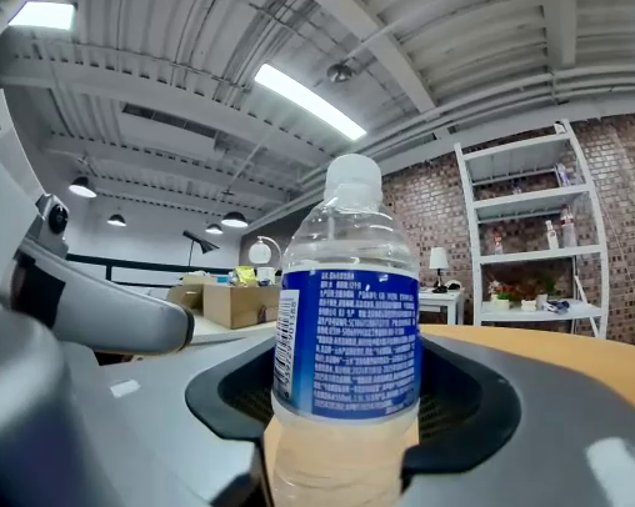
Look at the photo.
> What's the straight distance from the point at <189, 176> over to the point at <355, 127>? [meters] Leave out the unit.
3.30
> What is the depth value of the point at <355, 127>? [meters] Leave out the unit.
1.62
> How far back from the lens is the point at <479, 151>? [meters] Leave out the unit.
1.02
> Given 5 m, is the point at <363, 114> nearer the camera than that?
yes
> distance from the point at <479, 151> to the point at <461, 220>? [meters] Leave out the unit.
0.83
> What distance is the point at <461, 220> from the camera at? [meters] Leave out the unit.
1.64
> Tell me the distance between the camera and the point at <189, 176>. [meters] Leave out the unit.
3.21
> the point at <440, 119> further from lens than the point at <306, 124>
no
